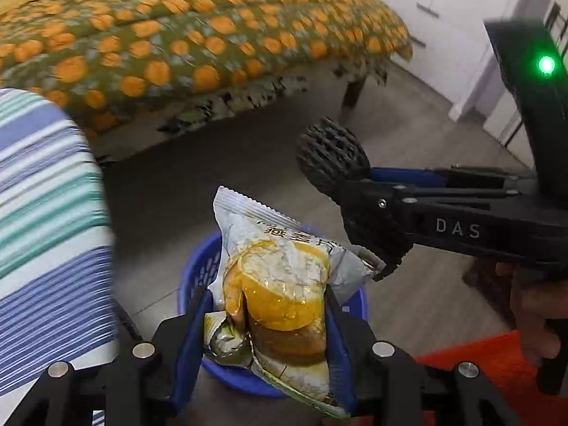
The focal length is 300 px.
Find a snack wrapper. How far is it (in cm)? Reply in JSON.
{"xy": [266, 326], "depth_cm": 10.0}
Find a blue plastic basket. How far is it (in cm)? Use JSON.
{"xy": [202, 267], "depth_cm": 41.6}
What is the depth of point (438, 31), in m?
1.16
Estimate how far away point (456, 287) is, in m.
0.73
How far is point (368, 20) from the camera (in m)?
0.71
